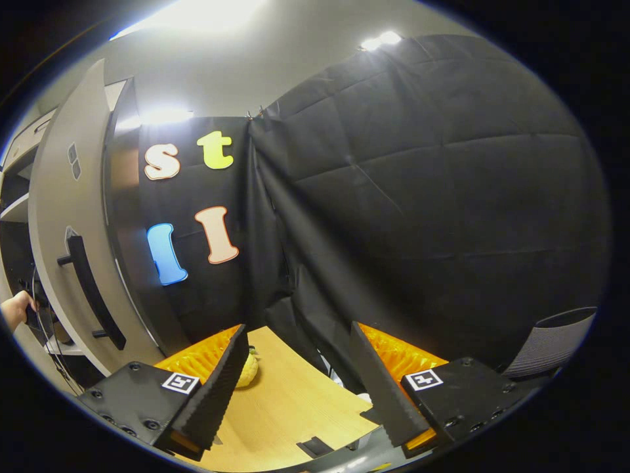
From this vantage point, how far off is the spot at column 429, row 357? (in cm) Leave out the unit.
8.4
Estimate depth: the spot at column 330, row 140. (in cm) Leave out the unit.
71.2
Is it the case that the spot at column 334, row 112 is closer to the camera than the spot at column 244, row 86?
Yep
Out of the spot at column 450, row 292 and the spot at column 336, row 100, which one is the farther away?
spot at column 336, row 100
